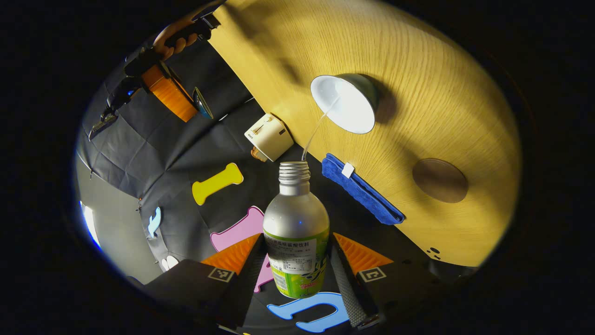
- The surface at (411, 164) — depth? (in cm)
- 15.3 cm.
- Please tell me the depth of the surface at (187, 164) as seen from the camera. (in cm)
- 83.2 cm.
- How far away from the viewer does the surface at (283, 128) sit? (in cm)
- 58.0 cm.
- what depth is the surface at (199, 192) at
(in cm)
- 64.6 cm.
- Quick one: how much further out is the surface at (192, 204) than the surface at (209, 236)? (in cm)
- 11.2 cm.
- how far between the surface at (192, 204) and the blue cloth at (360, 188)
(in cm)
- 74.2 cm.
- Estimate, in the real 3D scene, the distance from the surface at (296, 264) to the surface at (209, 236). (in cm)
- 57.7 cm.
